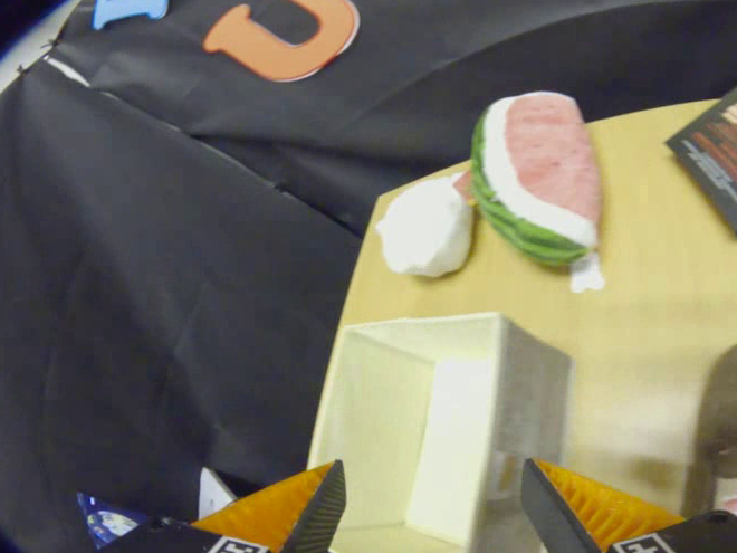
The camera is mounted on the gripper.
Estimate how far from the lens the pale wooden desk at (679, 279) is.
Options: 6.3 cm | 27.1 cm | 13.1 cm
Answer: 27.1 cm
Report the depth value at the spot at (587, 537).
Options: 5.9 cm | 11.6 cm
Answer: 5.9 cm
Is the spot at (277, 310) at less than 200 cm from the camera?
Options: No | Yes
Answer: Yes
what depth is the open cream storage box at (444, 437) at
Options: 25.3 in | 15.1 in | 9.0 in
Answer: 15.1 in
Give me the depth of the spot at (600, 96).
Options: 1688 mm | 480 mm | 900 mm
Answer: 480 mm
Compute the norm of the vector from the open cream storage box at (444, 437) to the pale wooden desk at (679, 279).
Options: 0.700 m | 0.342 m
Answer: 0.342 m
